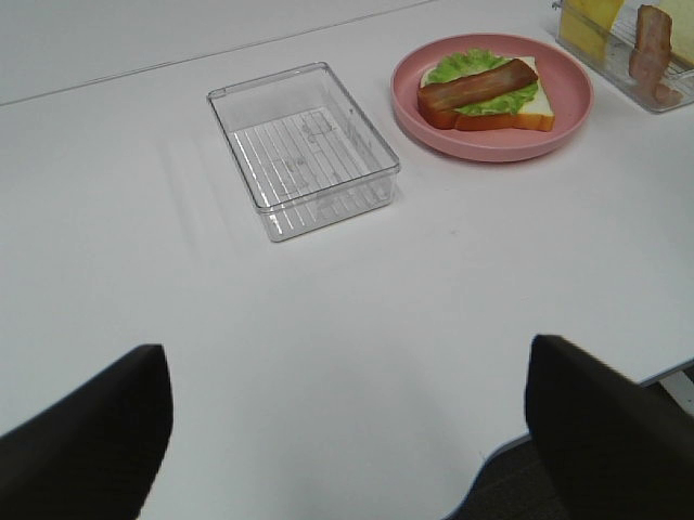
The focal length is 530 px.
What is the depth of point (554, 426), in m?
0.108
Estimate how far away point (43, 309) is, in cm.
43.9
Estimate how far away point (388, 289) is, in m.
0.438
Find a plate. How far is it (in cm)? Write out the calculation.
Pixel: (567, 86)
Endpoints: (393, 98), (592, 98)
Size in the image = 592 − 393 = 199 px
Real size ≈ 20.3 cm
Depth = focal length × real size ÷ size in the image = 530 × 20.3 ÷ 199 = 54.1 cm
